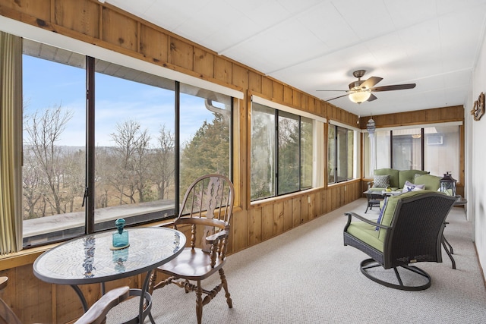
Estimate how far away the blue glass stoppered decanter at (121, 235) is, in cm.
157.9
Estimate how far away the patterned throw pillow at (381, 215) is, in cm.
246.0
